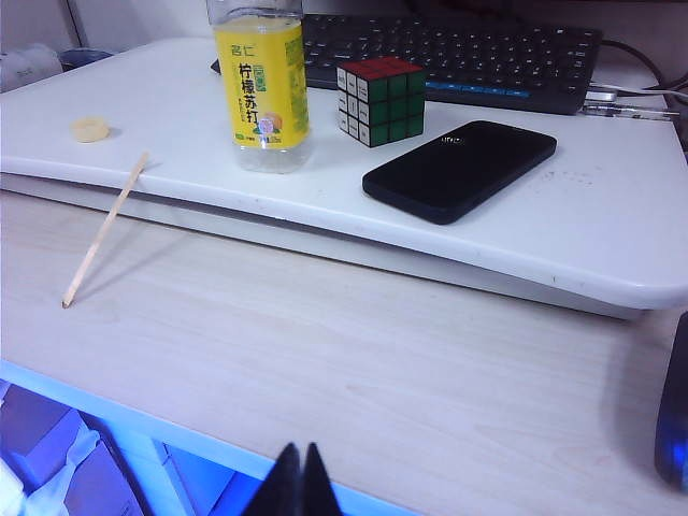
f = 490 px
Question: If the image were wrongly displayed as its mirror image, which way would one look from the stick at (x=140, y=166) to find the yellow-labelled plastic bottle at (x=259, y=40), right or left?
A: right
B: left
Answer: B: left

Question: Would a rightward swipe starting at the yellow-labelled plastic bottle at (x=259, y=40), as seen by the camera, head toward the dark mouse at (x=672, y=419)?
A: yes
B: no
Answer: A: yes

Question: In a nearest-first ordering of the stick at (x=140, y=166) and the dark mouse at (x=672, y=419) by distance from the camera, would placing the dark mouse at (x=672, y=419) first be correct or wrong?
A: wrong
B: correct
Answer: B: correct

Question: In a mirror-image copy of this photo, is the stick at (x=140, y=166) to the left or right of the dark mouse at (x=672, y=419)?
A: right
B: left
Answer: A: right

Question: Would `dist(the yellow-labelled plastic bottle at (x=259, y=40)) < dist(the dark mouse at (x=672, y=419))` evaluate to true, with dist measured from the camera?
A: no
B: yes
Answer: A: no

